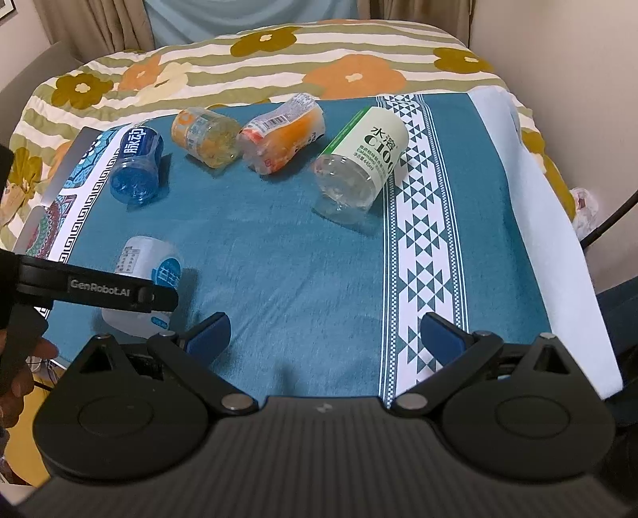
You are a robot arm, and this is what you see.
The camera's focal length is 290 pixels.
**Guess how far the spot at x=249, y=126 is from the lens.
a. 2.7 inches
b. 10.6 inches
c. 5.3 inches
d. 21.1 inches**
b

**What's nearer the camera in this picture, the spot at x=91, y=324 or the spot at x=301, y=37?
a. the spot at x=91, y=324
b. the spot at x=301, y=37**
a

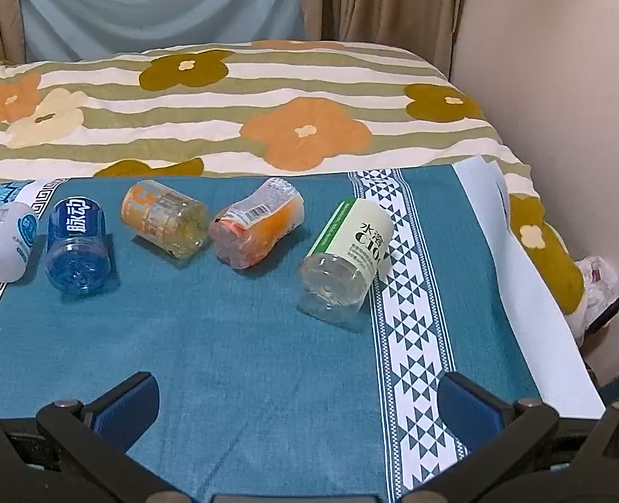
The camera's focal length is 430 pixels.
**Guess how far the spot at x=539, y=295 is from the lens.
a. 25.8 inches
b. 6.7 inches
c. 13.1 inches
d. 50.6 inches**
c

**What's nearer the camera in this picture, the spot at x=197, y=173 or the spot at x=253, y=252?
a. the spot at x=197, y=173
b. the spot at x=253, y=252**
b

